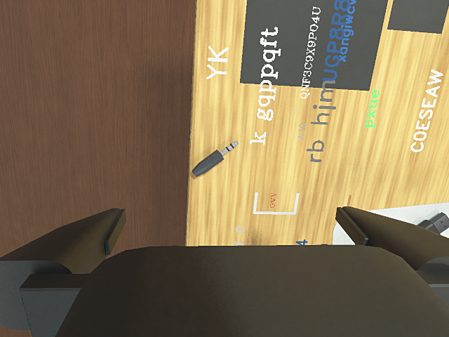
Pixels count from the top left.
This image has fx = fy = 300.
[INFO] required lateral move for the point at 244,111: right
[INFO] required lateral move for the point at 445,149: right
[INFO] required lateral move for the point at 252,101: right
[INFO] the plug @ 212,160 distance along gripper axis (metres): 0.080
[INFO] the point at 252,101 above/below tool axis (wrist cam) (metres; count up as positive): 0.032
[INFO] the plug @ 212,160 offset left or right of the fingertips (metres; positive means left): 0.005
[INFO] the point at 244,111 offset above or below gripper aim (wrist camera) (metres; use signs: + is up): 0.025
